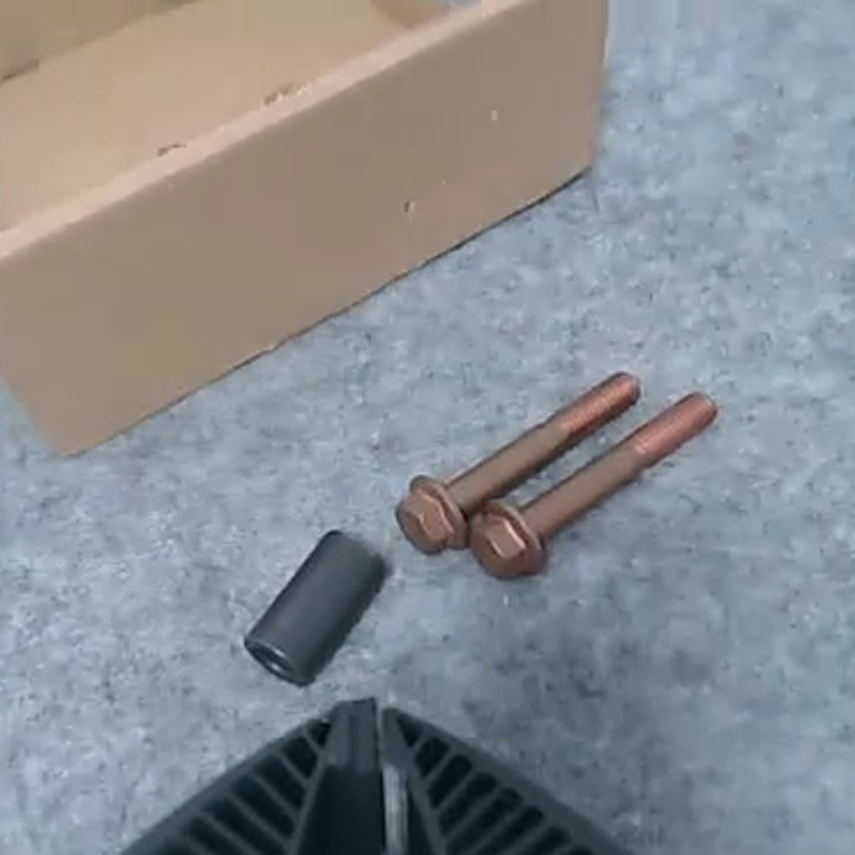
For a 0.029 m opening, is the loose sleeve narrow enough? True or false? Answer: True.
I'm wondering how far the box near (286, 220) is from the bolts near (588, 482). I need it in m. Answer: 0.104 m.
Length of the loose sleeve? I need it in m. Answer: 0.037 m.
